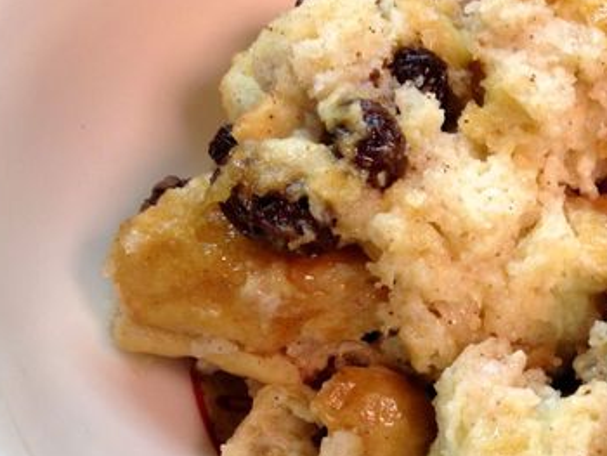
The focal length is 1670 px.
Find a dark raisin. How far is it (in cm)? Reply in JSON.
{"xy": [278, 222], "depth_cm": 20.9}
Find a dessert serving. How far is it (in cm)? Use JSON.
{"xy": [509, 267], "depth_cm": 21.2}
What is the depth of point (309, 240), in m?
0.210
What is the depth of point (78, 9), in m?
0.231
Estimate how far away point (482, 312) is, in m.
0.214
